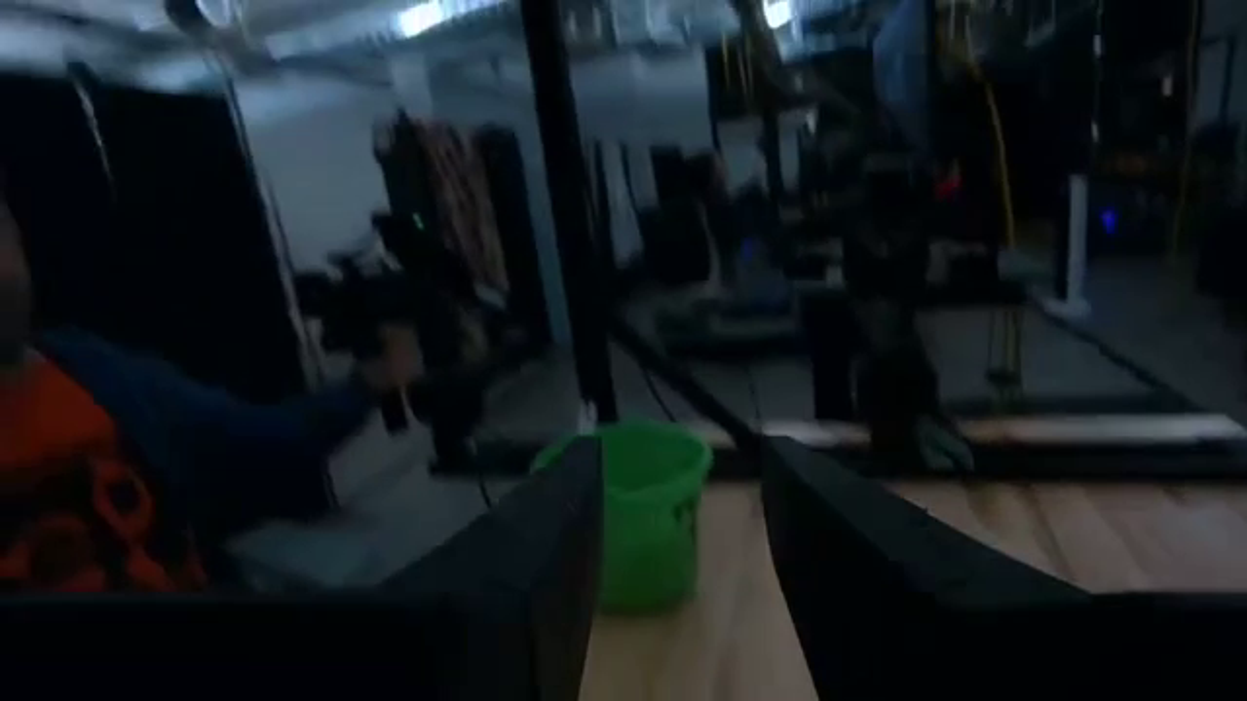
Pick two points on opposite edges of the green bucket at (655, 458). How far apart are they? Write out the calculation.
Physical size: about 17.7 cm
Opposite edges: (654, 423), (656, 610)
Size in pixels = sqrt((656 - 654)^2 + (610 - 423)^2) = 187 px
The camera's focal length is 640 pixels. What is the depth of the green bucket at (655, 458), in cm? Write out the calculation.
Distance from the camera = focal length * physical size / size in pixels = 640 * 17.7 / 187 = 60.6 cm
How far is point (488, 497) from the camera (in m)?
0.94
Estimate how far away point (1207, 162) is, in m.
4.17
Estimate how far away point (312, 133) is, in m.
3.15
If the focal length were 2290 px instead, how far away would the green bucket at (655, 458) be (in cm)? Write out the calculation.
Distance from the camera = focal length * physical size / size in pixels = 2290 * 17.7 / 187 = 216.8 cm
